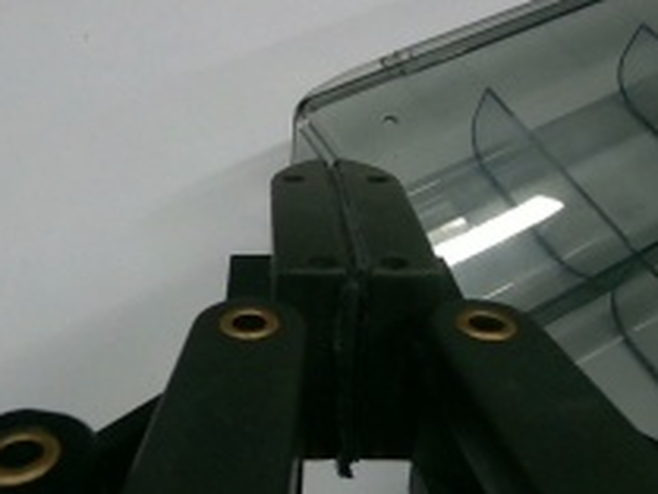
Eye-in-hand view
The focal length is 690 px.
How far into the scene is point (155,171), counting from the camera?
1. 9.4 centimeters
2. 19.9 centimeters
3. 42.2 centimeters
2
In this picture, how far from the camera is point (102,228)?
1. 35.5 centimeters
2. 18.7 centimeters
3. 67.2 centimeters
2
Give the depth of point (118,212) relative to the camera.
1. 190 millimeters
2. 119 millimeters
1
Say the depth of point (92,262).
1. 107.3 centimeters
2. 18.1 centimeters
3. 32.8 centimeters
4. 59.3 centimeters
2
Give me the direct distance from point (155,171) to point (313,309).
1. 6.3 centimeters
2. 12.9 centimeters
2
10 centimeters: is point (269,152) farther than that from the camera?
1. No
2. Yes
2
